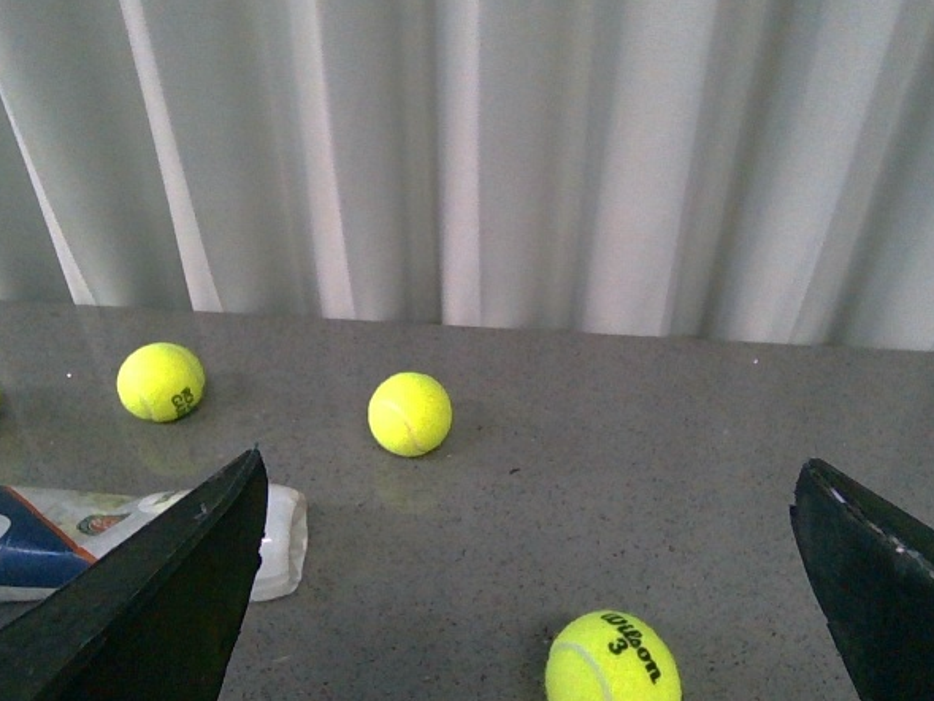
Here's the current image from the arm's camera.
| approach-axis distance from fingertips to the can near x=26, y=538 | 0.173m |
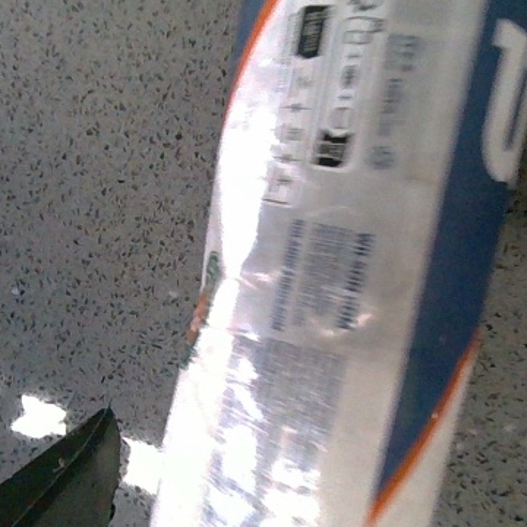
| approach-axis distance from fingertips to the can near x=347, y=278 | 0.014m |
